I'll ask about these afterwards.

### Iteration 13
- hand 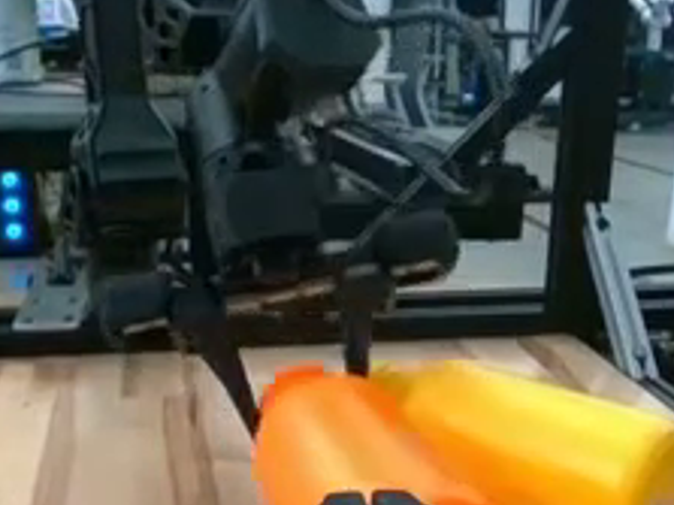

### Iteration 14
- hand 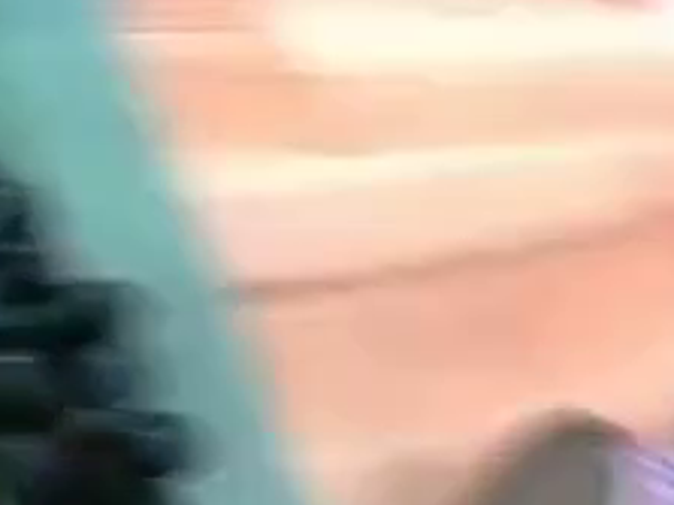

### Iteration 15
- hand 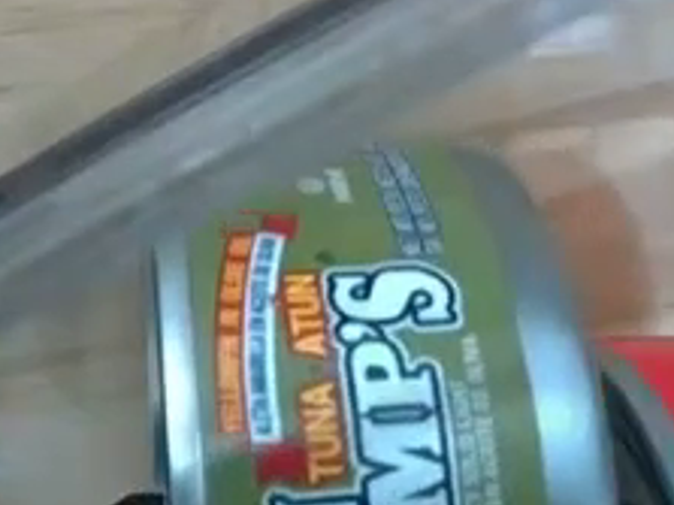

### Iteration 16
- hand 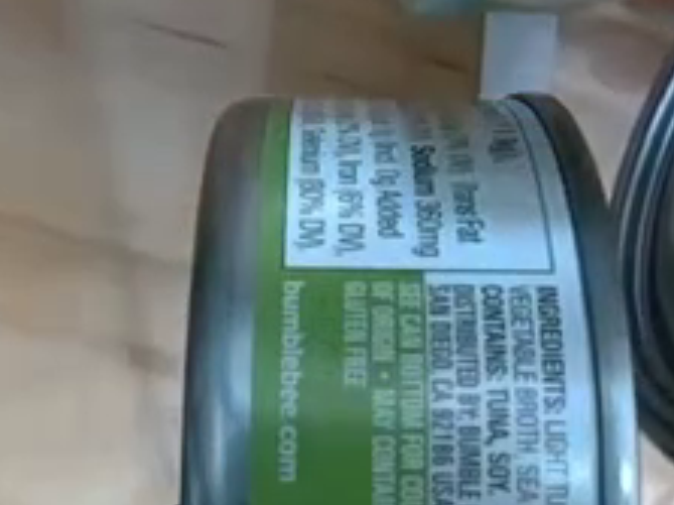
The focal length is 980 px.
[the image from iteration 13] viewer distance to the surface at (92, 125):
69.9 cm
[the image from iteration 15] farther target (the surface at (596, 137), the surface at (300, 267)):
the surface at (596, 137)
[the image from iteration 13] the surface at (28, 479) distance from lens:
53.2 cm
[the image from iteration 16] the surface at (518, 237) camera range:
8.0 cm
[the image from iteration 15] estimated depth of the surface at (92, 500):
17.3 cm
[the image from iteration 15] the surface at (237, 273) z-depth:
9.1 cm
